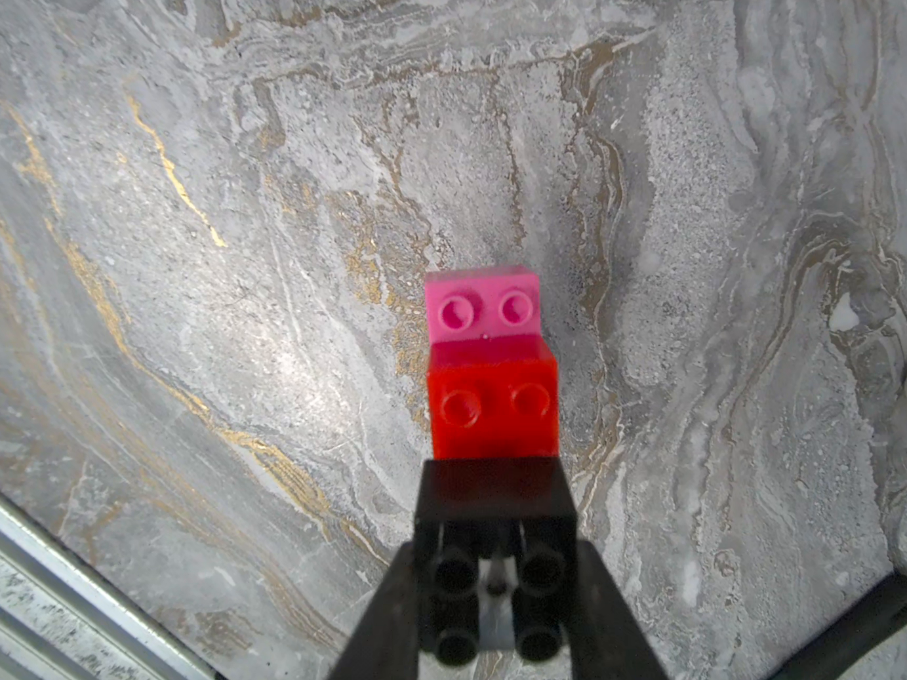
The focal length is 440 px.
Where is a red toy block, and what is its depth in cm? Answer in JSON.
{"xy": [490, 379], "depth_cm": 9.8}
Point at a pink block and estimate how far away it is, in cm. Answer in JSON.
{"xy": [482, 302], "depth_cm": 11.0}
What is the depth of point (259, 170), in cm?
19.1
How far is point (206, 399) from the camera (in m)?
0.208
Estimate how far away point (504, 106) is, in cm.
20.3
